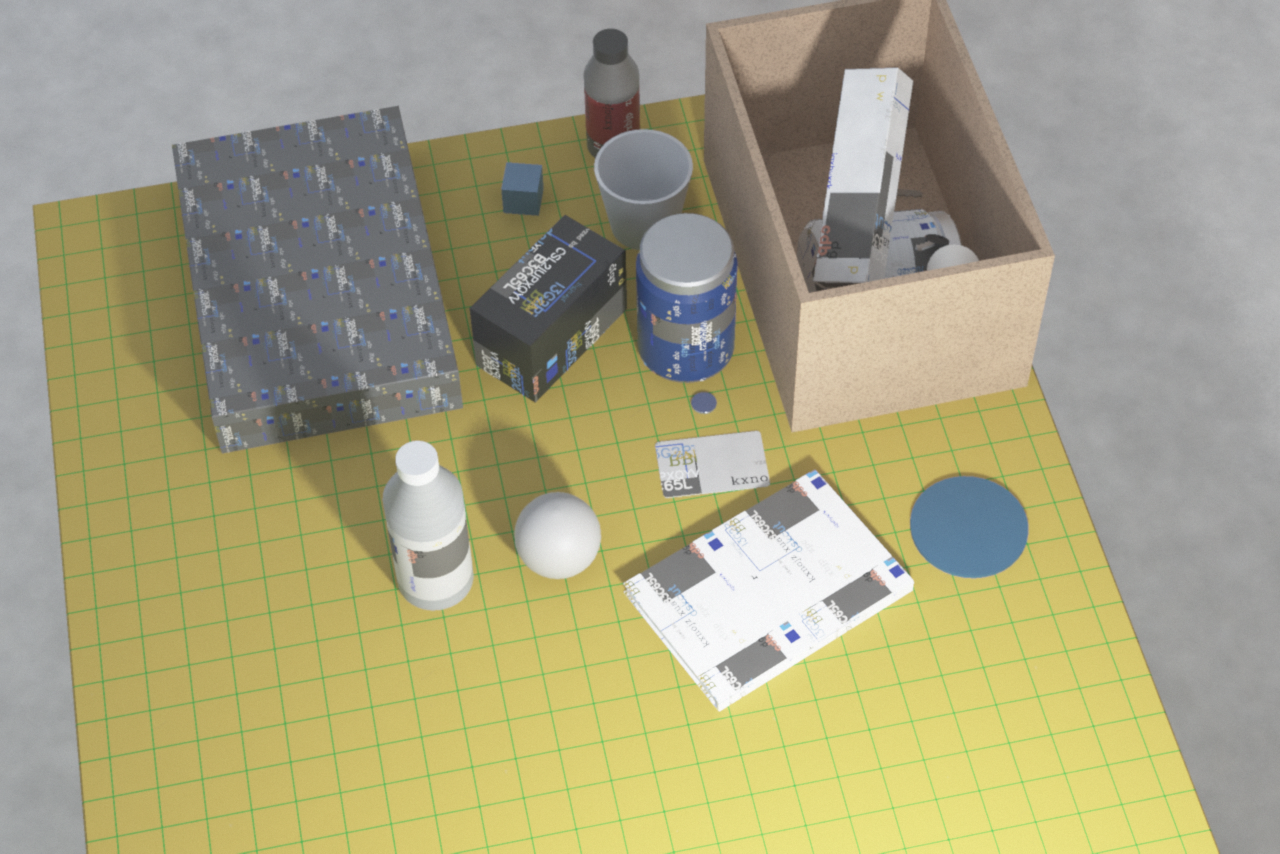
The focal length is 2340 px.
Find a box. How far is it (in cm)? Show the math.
Position in the image: (313, 280)
Endpoints: (194, 299), (431, 255)
Size in the image = sqrt((431 - 194)**2 + (299 - 255)**2) = 241 px
Physical size ~ 19.8 cm
Depth = focal length * physical size / size in the image = 2340 * 19.8 / 241 = 192.2 cm
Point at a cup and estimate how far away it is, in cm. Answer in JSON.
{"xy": [642, 181], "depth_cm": 202.7}
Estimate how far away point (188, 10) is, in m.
3.155
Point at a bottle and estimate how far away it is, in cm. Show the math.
Position in the image: (610, 90)
Endpoints: (584, 93), (639, 91)
Size in the image = sqrt((639 - 584)**2 + (93 - 91)**2) = 55 px
Physical size ~ 4.7 cm
Depth = focal length * physical size / size in the image = 2340 * 4.7 / 55 = 200.0 cm
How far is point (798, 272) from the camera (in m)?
1.780
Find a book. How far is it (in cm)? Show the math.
Position in the image: (767, 589)
Endpoints: (669, 648), (864, 526)
Size in the image = sqrt((864 - 669)**2 + (648 - 526)**2) = 230 px
Physical size ~ 18.6 cm
Depth = focal length * physical size / size in the image = 2340 * 18.6 / 230 = 189.2 cm
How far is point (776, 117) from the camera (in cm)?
203.3
